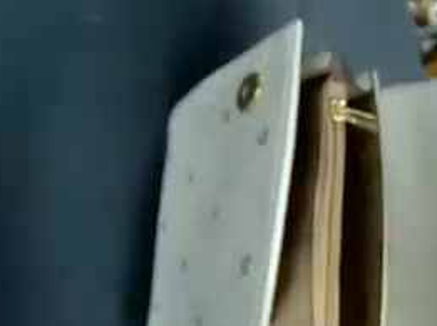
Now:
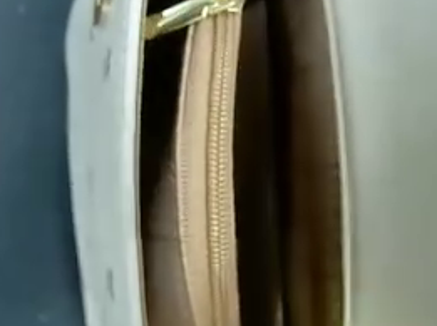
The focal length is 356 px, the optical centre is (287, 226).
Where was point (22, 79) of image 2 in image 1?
[85, 83]
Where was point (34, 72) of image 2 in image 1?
[96, 80]
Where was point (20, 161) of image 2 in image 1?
[78, 153]
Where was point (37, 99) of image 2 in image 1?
[97, 103]
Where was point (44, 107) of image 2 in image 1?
[102, 112]
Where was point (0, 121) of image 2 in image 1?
[63, 116]
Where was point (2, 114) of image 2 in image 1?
[65, 110]
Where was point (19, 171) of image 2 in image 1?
[75, 162]
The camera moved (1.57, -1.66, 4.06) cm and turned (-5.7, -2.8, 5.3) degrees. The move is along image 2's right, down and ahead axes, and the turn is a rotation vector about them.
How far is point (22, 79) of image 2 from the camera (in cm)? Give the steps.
Same point in image 1: (85, 83)
Lens distortion: too large to triangulate
Depth by eye: about 13.6 cm
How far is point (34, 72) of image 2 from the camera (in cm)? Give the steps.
Same point in image 1: (96, 80)
Lens distortion: too large to triangulate
Depth by eye: about 14.1 cm
